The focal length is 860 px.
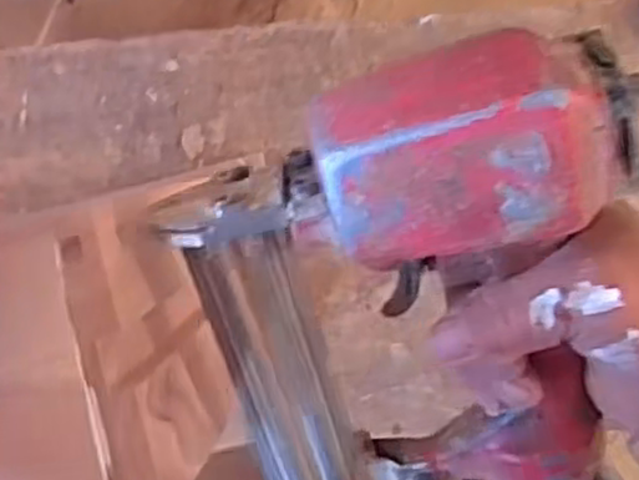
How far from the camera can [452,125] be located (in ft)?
0.87

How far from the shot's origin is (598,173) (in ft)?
0.92

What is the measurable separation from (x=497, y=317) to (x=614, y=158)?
0.07 m

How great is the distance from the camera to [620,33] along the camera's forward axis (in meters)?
0.60

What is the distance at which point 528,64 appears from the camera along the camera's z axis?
27.4cm

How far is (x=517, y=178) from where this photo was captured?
10.89 inches

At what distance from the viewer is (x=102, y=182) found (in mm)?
657

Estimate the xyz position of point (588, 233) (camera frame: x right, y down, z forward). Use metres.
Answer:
(0.095, -0.003, 0.310)

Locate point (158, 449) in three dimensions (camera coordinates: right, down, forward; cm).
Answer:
(-5.6, 7.0, 30.9)

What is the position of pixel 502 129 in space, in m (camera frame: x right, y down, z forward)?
(0.057, -0.035, 0.266)

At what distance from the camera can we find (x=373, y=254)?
0.964ft

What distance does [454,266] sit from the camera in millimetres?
321

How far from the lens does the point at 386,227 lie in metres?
0.29
